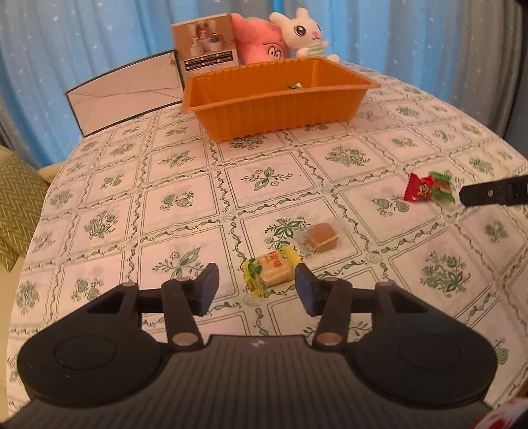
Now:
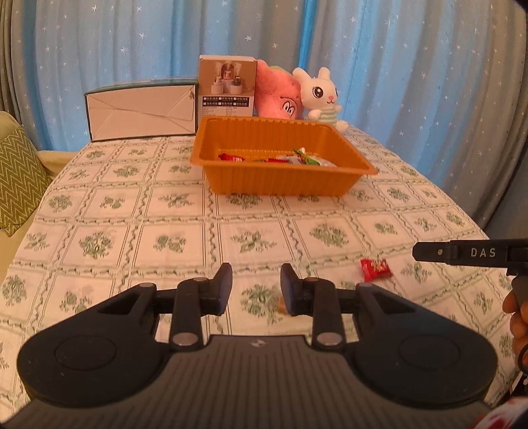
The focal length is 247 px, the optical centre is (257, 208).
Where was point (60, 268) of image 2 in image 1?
[68, 259]
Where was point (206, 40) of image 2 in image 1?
[175, 13]
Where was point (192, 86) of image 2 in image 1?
[171, 53]
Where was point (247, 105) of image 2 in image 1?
[231, 58]
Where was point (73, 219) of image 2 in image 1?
[75, 209]
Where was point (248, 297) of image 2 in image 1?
[273, 234]
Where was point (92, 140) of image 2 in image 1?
[84, 135]
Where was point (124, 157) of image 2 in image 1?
[118, 138]
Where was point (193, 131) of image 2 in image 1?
[182, 95]
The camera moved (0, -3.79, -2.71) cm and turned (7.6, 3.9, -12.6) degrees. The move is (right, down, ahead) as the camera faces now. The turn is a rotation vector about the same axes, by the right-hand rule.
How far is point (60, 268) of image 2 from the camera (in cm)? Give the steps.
Match in image 1: (68, 259)
Lens distortion: too large to triangulate
Estimated depth ≈ 21.8 cm
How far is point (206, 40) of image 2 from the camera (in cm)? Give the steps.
Match in image 1: (175, 13)
Lens distortion: too large to triangulate
Estimated depth ≈ 68.9 cm
